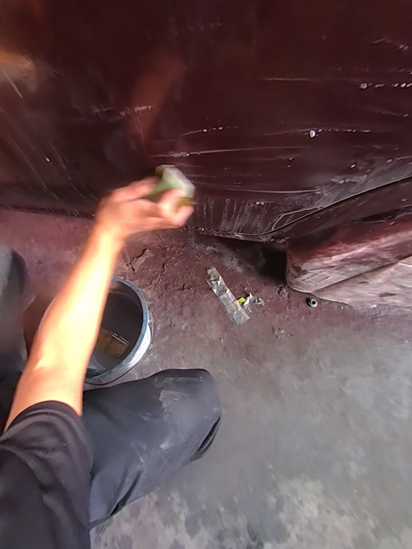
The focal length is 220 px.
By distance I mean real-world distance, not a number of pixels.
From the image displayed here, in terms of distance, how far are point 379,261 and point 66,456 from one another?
27.07 inches

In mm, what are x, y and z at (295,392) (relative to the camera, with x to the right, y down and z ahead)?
(288, 380, 704)

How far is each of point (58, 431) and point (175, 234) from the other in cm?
80.9

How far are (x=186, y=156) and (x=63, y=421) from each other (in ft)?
1.27

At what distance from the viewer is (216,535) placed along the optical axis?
1.735ft

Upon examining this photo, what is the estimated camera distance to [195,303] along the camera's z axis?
0.84 metres

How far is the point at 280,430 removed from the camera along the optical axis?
648mm

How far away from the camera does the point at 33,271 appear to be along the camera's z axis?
864mm

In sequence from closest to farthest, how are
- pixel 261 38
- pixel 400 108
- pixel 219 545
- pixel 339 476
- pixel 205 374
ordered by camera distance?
pixel 261 38 < pixel 400 108 < pixel 205 374 < pixel 219 545 < pixel 339 476

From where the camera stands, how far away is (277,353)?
2.492 ft

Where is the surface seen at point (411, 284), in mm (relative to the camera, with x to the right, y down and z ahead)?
(570, 28, 609)

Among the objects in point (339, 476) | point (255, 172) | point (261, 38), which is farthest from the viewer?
point (339, 476)

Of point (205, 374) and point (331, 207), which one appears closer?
point (331, 207)

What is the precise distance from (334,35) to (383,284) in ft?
2.12

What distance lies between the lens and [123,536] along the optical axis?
0.51m

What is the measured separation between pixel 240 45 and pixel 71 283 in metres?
0.38

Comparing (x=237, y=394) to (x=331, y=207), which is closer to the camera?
(x=331, y=207)

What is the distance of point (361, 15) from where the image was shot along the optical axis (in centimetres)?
18.0

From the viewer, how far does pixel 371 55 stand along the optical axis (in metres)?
0.20

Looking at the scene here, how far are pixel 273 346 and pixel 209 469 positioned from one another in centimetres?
40.1

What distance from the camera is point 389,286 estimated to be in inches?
25.37

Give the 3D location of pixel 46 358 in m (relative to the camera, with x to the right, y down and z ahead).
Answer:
(-0.232, 0.121, 0.318)

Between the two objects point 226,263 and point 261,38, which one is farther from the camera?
point 226,263
